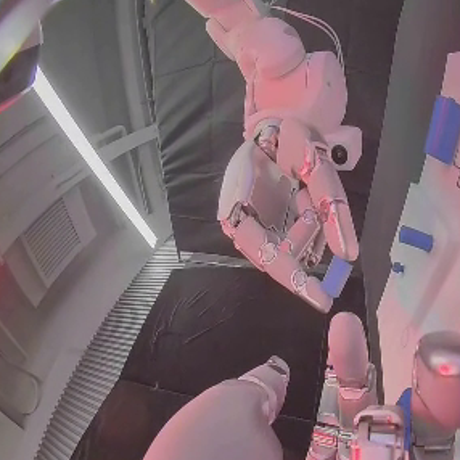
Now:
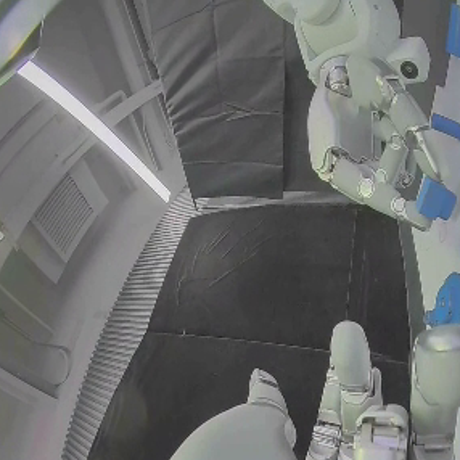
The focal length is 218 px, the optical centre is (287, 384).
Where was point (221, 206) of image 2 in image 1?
[203, 262]
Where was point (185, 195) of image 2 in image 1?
[171, 245]
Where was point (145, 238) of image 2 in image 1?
[127, 281]
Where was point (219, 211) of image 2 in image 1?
[201, 267]
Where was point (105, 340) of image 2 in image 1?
[77, 378]
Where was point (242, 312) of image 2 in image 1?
[215, 375]
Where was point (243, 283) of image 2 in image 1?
[218, 345]
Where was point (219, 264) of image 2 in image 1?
[196, 322]
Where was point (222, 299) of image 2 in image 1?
[197, 359]
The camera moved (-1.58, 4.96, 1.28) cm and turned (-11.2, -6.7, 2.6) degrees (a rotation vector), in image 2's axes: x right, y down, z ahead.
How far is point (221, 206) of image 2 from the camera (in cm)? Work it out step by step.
Same point in image 1: (203, 262)
Lens distortion: too large to triangulate
Depth by eye: about 126.4 cm
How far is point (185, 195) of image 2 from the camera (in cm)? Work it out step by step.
Same point in image 1: (171, 245)
Lens distortion: too large to triangulate
Depth by eye: about 145.9 cm
